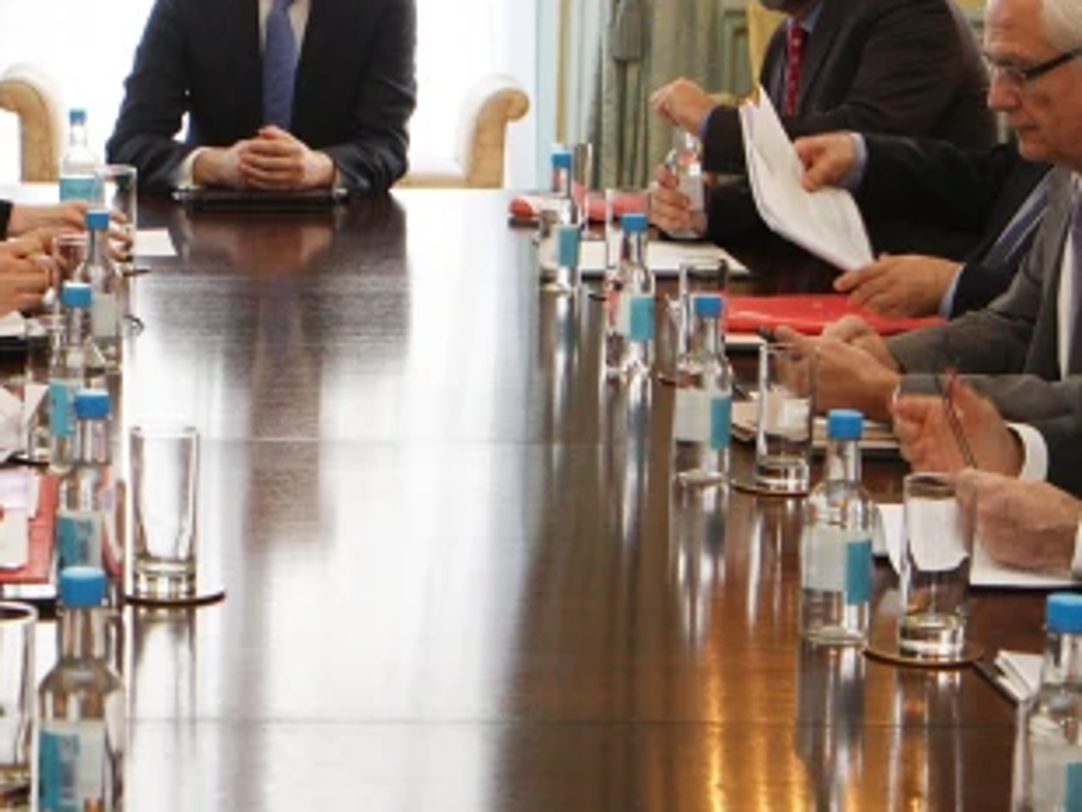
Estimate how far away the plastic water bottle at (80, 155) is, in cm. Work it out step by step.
Opposite edges: (85, 109), (78, 202)
Physical span ≈ 19.1 cm
Apparent span = sqrt((85 - 78)^2 + (202 - 109)^2) = 93 px
Focal length ≈ 3120 px
Distance = focal length * physical span / apparent span = 3120 * 19.1 / 93 = 640.8 cm
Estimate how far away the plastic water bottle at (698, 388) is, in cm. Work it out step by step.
Opposite edges: (702, 292), (702, 485)
Physical span ≈ 22.7 cm
Apparent span = 485 - 292 = 193 px
Distance = focal length * physical span / apparent span = 3120 * 22.7 / 193 = 367.0 cm
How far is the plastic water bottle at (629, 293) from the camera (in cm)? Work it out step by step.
Opposite edges: (629, 212), (629, 395)
Physical span ≈ 26.7 cm
Apparent span = 395 - 212 = 183 px
Distance = focal length * physical span / apparent span = 3120 * 26.7 / 183 = 455.2 cm
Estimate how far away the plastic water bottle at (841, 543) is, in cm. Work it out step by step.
Opposite edges: (836, 409), (836, 647)
Physical span ≈ 21.2 cm
Apparent span = 647 - 409 = 238 px
Distance = focal length * physical span / apparent span = 3120 * 21.2 / 238 = 277.9 cm
